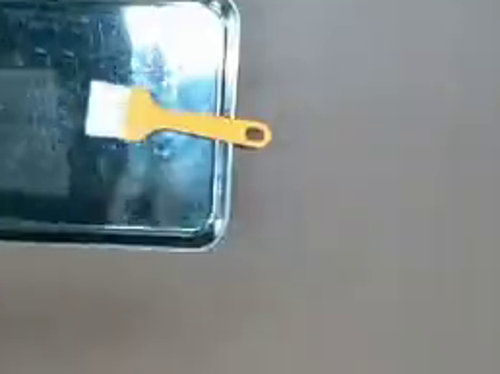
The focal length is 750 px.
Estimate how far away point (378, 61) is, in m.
0.58
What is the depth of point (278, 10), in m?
0.58
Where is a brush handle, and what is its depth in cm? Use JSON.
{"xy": [239, 132], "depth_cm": 58.0}
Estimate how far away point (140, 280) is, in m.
0.62
